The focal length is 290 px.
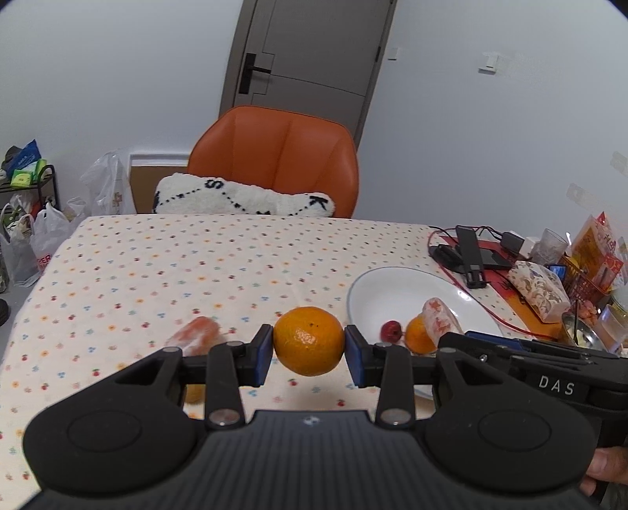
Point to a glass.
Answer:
(552, 245)

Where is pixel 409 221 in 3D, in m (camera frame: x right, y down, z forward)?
(0.491, -0.210, 1.395)

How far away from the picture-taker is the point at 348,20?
126.8 centimetres

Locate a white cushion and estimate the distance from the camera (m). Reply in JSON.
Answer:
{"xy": [243, 198], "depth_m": 0.722}

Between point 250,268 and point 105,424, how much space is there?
0.330m

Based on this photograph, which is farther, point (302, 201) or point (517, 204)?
point (517, 204)

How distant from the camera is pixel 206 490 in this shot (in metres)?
0.036

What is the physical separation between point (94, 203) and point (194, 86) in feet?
2.671

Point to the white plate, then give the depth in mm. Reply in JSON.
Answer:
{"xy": [397, 283], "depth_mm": 368}

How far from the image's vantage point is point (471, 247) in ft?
1.595

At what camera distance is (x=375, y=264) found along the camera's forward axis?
45.5 cm

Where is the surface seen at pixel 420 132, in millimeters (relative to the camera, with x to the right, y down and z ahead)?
(541, -647, 1269)

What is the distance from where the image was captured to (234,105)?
140.4 centimetres

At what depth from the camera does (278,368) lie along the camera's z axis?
0.255 m

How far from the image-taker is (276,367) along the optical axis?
0.257 m

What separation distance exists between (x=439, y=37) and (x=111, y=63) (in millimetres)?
1696

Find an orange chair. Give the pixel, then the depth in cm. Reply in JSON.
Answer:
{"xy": [279, 157], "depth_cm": 80.8}

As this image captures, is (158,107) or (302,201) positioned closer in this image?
(302,201)

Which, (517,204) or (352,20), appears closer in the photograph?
(517,204)

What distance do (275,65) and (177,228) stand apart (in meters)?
1.387

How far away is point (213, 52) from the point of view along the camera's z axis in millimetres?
1191
